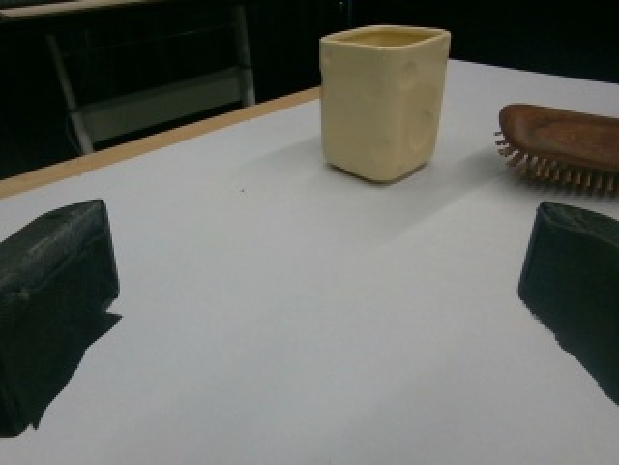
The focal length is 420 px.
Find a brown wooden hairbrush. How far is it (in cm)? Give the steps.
Location: (608, 155)
Edge pixels: (591, 190), (602, 117)
Size in pixels = sqrt((602 - 591)^2 + (190 - 117)^2) = 74 px
Actual size ≈ 5.6 cm
Depth = focal length * actual size / size in pixels = 420 * 5.6 / 74 = 31.8 cm
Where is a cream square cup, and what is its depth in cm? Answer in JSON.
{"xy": [383, 62], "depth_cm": 29.5}
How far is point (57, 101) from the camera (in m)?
1.52
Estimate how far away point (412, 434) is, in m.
0.18
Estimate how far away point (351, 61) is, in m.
0.31
